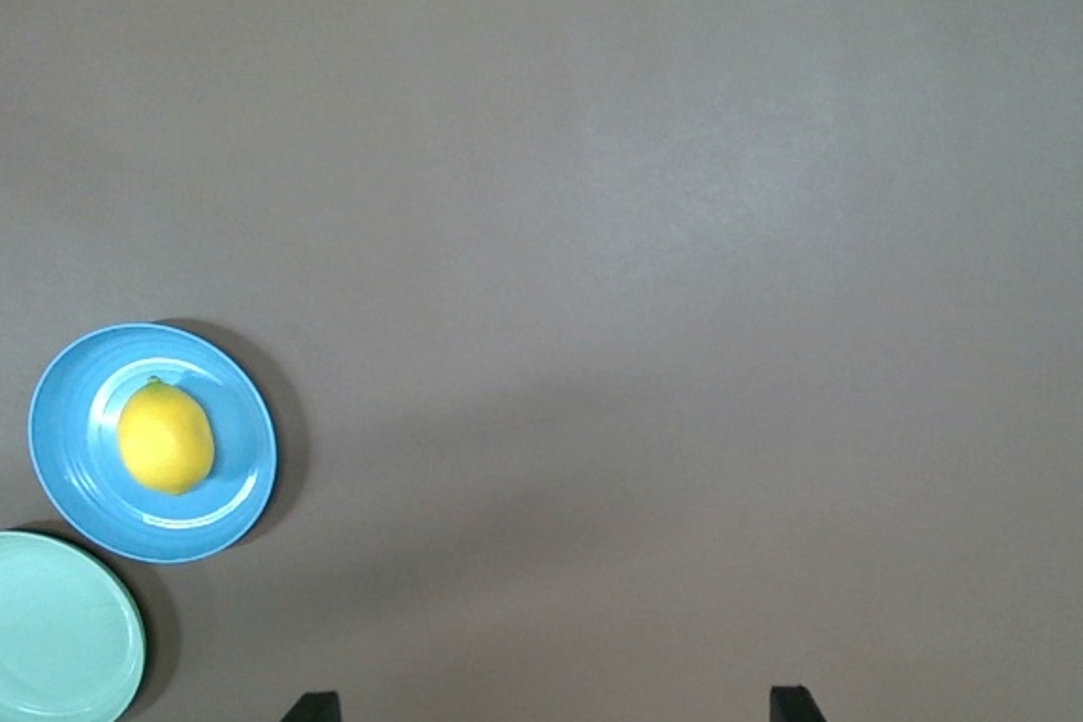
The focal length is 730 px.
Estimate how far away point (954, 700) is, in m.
0.65
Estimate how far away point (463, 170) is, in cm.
56.4
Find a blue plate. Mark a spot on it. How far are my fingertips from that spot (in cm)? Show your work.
Where the fingertips would meet: at (558, 698), depth ≈ 16.4 cm
Blue plate: at (85, 388), depth ≈ 58.4 cm
Ahead = object depth − fingertip depth = 58.4 − 16.4 = 42.0 cm
Right of the fingertips ≈ -41.1 cm
Down from the fingertips ≈ -9.7 cm
Distance = √(ahead² + right² + down²) = √(42.0² + (-41.1)² + (-9.7)²) = 59.6 cm
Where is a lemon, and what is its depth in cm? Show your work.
Position in the image: (164, 435)
Edge pixels: (128, 402), (204, 478)
Size in pixels = √((204 − 128)² + (478 − 402)²) = 107 px
Physical size ≈ 7.7 cm
Depth = focal length × physical size / size in pixels = 730 × 7.7 / 107 = 52.5 cm
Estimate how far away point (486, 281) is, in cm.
58.1
